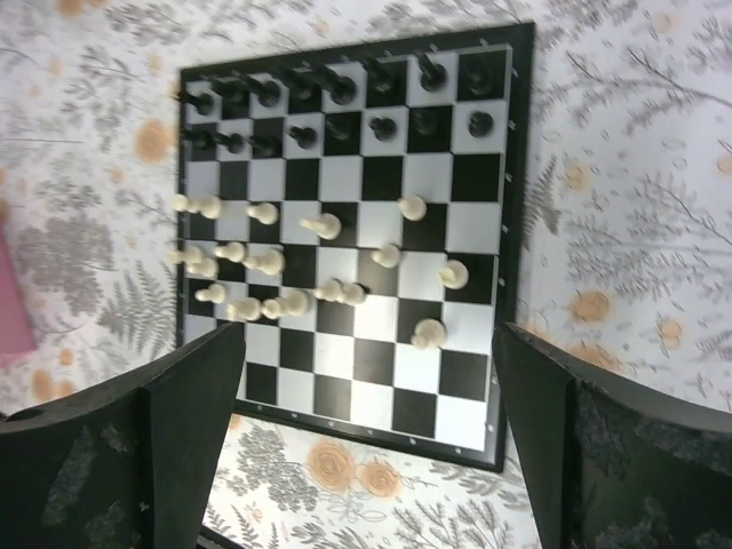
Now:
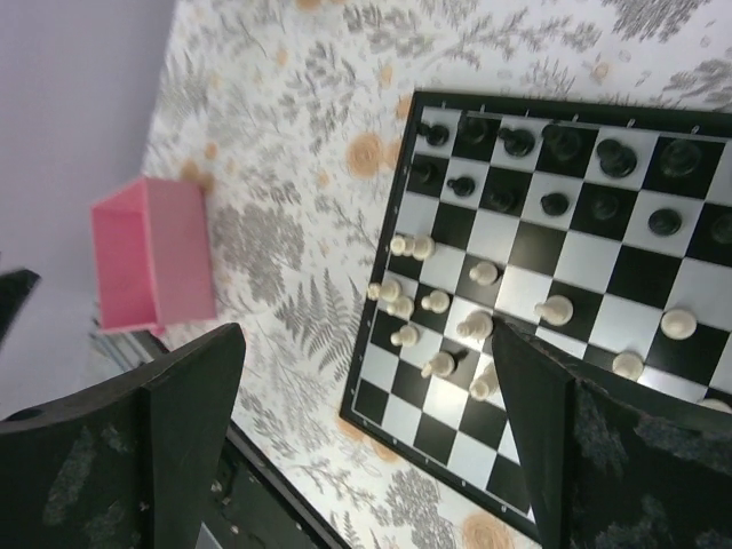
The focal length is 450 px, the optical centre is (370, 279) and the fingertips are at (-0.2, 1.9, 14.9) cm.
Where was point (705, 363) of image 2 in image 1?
[439, 233]
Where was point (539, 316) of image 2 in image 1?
[316, 237]
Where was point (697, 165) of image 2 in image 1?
[394, 80]
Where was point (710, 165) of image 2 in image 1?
[402, 78]
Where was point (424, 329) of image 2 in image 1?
[232, 283]
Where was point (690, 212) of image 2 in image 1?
[399, 117]
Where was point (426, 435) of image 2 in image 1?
[253, 382]
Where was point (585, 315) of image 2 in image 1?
[349, 224]
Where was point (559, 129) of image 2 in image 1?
[295, 76]
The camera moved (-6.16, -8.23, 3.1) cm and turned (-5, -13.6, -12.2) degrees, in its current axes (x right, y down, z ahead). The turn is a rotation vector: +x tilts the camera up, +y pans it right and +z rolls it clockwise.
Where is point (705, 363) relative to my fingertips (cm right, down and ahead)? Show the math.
In image 1: (439, 233)
Lens distortion: small
Without the rotation = (439, 233) rotated by (5, 13.6, 12.2) degrees = (569, 217)
Disparity in y = 217 - 363 = -146 px
Pixels from centre = 217 - 279 = -62 px
Depth = (focal length * move down - pixels from centre * move ahead) / disparity = (450 * (-8.23) - (-62) * 3.1) / (-146) = (-3703.5 - (-192.2)) / (-146) = -3511.3 / (-146) = 24.1 cm
Right of the camera ~ 18.2 cm
Down from the camera ~ 4.5 cm
From the fingertips = (right, down, depth) - fingertips = (18.2, 4.5, 24.1) - (-0.2, 1.9, 14.9) = (18.4, 2.6, 9.2) cm
If I closed now, would that point be between the fingertips? no
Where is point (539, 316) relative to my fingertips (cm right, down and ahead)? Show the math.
In image 1: (316, 237)
Lens distortion: small
Without the rotation = (316, 237) rotated by (5, 13.6, 12.2) degrees = (437, 198)
Disparity in y = 198 - 316 = -118 px
Pixels from centre = 198 - 279 = -81 px
Depth = (focal length * move down - pixels from centre * move ahead) / disparity = (450 * (-8.23) - (-81) * 3.1) / (-118) = (-3703.5 - (-251.1)) / (-118) = -3452.4 / (-118) = 29.3 cm
Right of the camera = (x - centre x) * depth / focal length = (539 - 370) * 29.3 / 450 = 11.0 cm
Down from the camera = (y - centre y) * depth / focal length = (316 - 279) * 29.3 / 450 = 2.4 cm
From the fingertips = (right, down, depth) - fingertips = (11.0, 2.4, 29.3) - (-0.2, 1.9, 14.9) = (11.2, 0.5, 14.4) cm
If I closed now, would that point be between the fingertips? no
